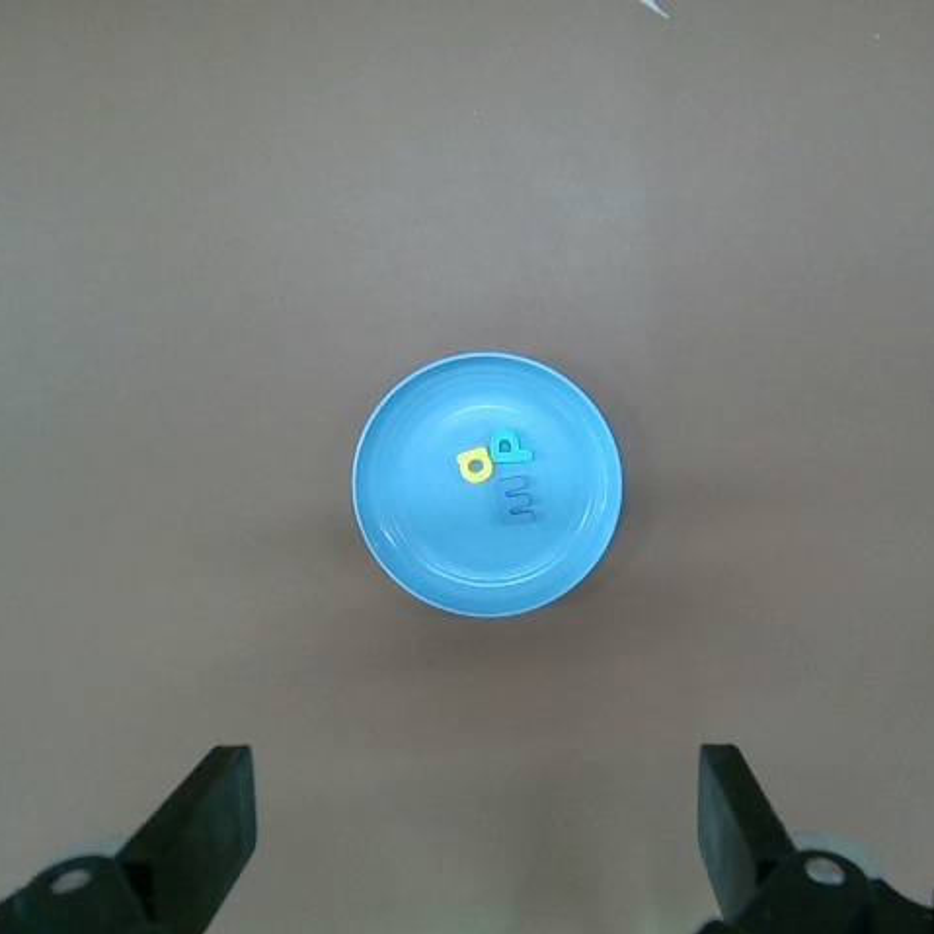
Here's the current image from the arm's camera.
[INFO] distance, fingertips to the blue plate at 488,486: 41 cm.
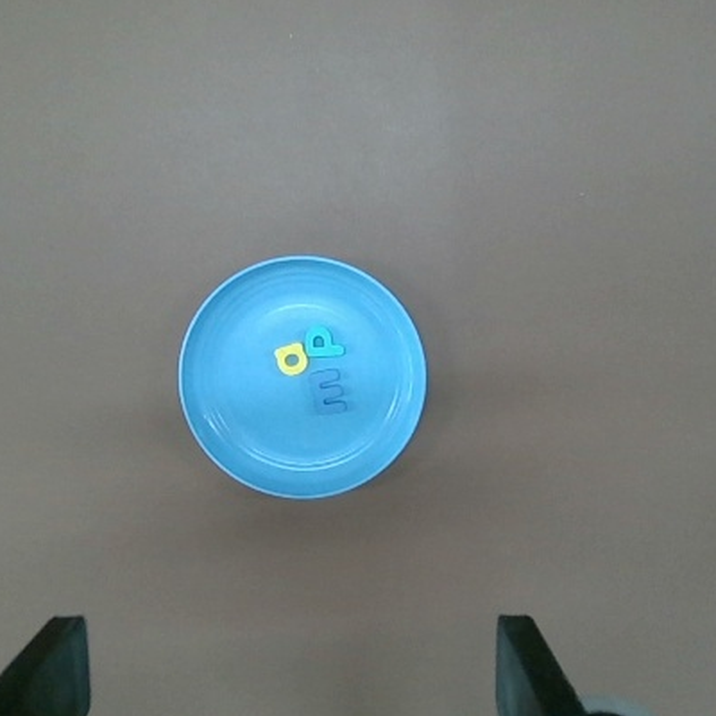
[INFO] distance, fingertips to the blue plate at 303,380: 41 cm.
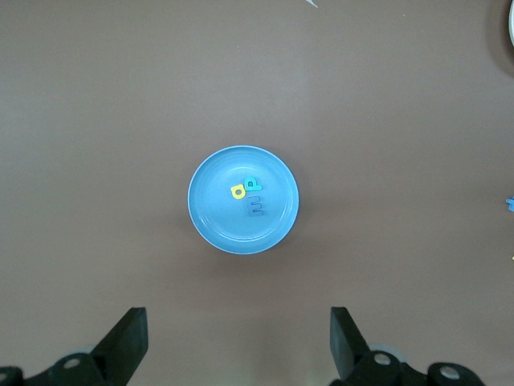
[INFO] distance, fingertips to the blue plate at 243,201: 41 cm.
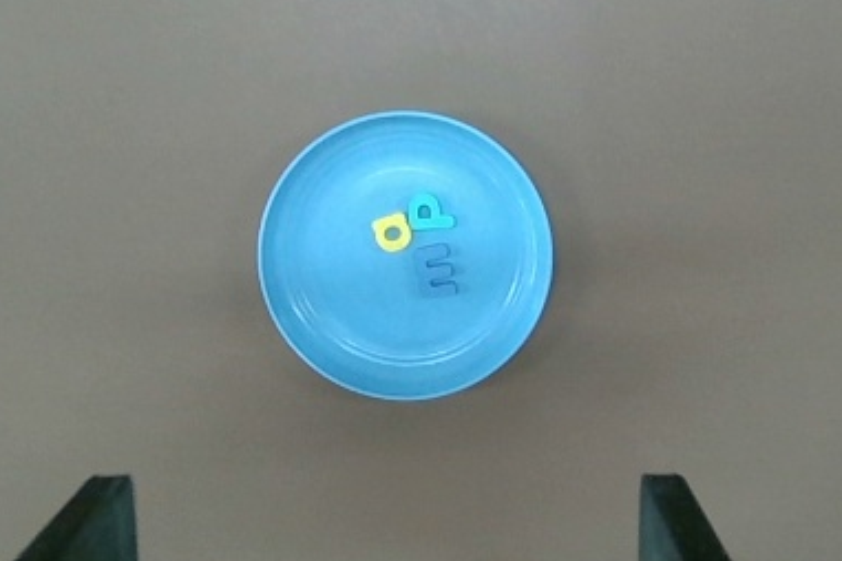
[INFO] distance, fingertips to the blue plate at 405,259: 43 cm.
